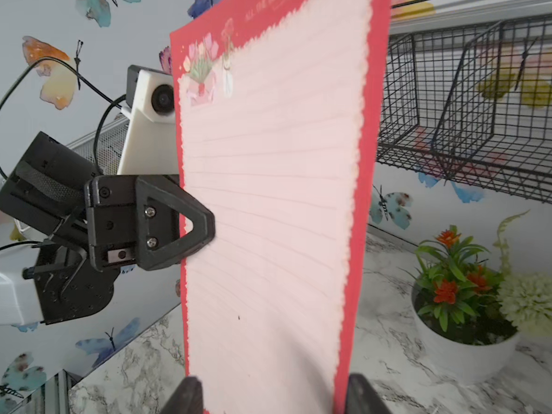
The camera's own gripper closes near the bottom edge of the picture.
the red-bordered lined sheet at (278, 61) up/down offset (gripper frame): 8 cm up
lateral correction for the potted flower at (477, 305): Right
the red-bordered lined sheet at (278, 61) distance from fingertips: 11 cm
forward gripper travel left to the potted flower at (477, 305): 23 cm
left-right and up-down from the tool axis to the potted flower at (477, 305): 25 cm right and 16 cm down
